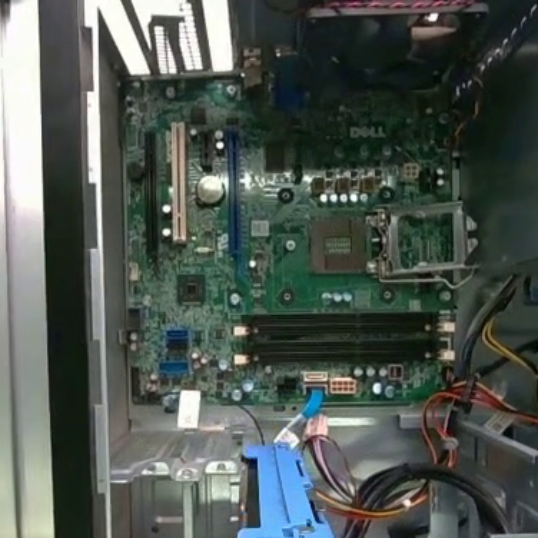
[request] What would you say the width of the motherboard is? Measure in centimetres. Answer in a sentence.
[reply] The motherboard is approximately 24.6 centimeters in width.
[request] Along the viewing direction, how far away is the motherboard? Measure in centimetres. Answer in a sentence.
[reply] The motherboard lies at roughly 42.4 centimeters from the camera.
